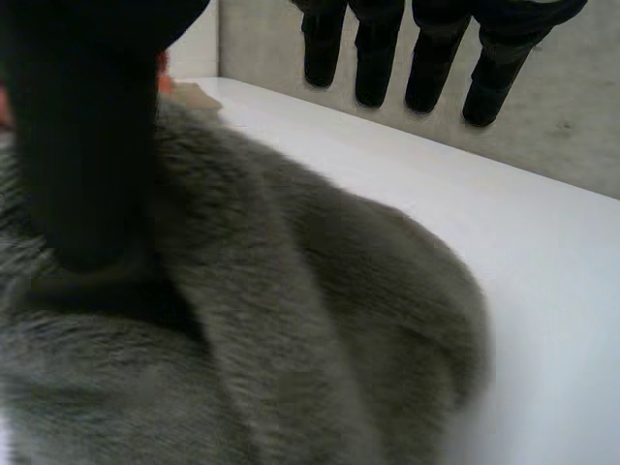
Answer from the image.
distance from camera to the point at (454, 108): 63.8 centimeters
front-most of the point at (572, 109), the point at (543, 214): the point at (543, 214)
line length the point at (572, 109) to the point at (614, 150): 7.8 centimeters
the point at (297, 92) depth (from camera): 84.2 centimeters
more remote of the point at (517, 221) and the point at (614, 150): the point at (614, 150)
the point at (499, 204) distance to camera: 44.6 centimeters
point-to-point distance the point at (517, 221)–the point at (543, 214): 5.4 centimeters
